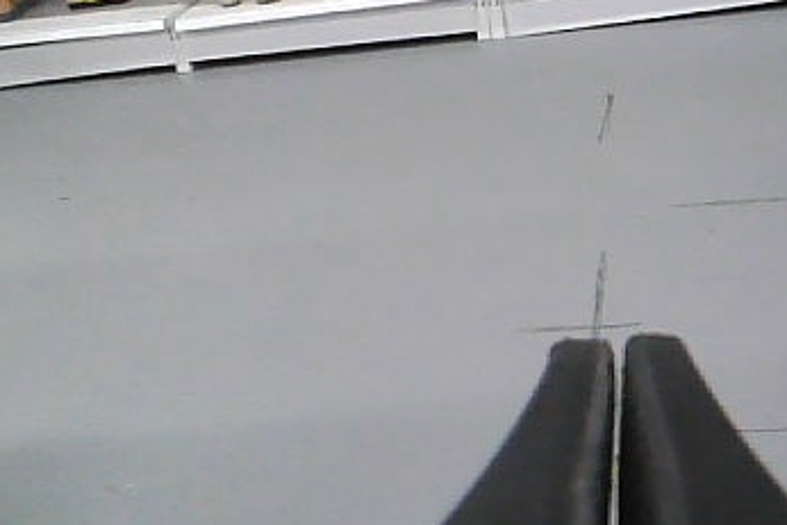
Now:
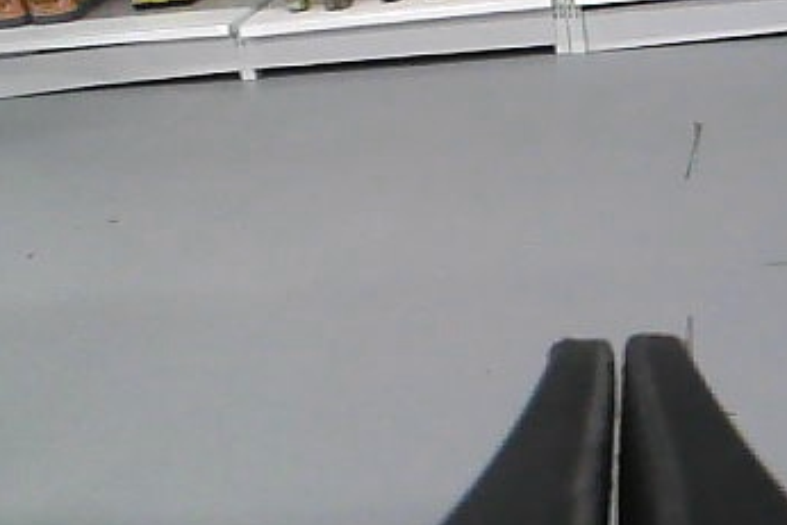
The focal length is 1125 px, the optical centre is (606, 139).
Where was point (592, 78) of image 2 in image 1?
[512, 60]
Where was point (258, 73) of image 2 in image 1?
[192, 66]
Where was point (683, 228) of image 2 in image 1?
[597, 181]
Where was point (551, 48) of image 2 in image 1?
[473, 35]
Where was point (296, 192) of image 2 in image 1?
[239, 167]
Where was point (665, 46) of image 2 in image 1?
[579, 30]
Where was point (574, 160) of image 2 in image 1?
[497, 129]
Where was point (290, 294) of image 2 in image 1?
[240, 252]
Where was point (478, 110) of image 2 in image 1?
[407, 90]
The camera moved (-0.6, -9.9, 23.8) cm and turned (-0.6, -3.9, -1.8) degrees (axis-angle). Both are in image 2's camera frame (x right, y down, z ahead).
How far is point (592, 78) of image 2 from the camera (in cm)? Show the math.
In image 1: (512, 60)
Lens distortion: small
Without the rotation = (512, 60) rotated by (0.6, 3.9, 1.8) degrees = (591, 47)
Shift in y = 47 - 78 = -31 px
Pixels from centre = 47 - 139 = -92 px
Depth = (focal length × move down - pixels from centre × move ahead) / shift = (1125 × (-9.9) - (-92) × 23.8) / (-31) = (-11137.5 - (-2189.6)) / (-31) = -8947.9 / (-31) = 288.6 cm
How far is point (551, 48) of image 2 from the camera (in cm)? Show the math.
In image 1: (473, 35)
Lens distortion: small
Without the rotation = (473, 35) rotated by (0.6, 3.9, 1.8) degrees = (554, 21)
Shift in y = 21 - 48 = -27 px
Pixels from centre = 21 - 139 = -118 px
Depth = (focal length × move down - pixels from centre × move ahead) / shift = (1125 × (-9.9) - (-118) × 23.8) / (-27) = (-11137.5 - (-2808.4)) / (-27) = -8329.1 / (-27) = 308.5 cm
